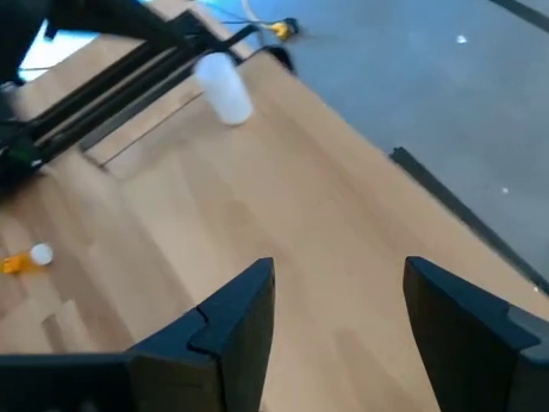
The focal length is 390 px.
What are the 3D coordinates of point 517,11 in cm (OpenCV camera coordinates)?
(102.2, -82.1, 151.8)

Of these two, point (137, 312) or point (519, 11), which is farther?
point (519, 11)

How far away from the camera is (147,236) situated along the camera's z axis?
51.6cm

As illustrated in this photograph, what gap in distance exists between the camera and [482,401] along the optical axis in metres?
0.065

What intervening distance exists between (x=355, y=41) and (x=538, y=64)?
73.9 centimetres

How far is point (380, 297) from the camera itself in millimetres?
274

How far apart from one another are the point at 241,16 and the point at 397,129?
39.12 inches

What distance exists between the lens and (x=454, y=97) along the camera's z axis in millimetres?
1426

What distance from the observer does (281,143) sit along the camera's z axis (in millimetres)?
349

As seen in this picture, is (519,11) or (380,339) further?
(519,11)

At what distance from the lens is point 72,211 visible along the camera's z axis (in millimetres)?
561

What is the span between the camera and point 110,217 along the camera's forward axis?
542 mm

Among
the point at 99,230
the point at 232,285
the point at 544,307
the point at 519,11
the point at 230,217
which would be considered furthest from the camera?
the point at 519,11

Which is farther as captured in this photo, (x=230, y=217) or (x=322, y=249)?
(x=230, y=217)

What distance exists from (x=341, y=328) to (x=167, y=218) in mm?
175

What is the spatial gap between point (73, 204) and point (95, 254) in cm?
9.3

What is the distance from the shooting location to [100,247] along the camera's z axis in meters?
0.526

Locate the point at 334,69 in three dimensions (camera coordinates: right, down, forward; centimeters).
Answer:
(25.6, -57.9, 161.6)

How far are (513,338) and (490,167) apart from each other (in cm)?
142.5

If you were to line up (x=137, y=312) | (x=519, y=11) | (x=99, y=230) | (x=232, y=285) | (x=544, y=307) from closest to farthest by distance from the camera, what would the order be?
(x=232, y=285) < (x=544, y=307) < (x=137, y=312) < (x=99, y=230) < (x=519, y=11)

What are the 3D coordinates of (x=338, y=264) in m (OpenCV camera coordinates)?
(0.050, 0.045, 0.292)

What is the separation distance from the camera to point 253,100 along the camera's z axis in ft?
1.238

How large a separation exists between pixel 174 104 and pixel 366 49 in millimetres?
1436
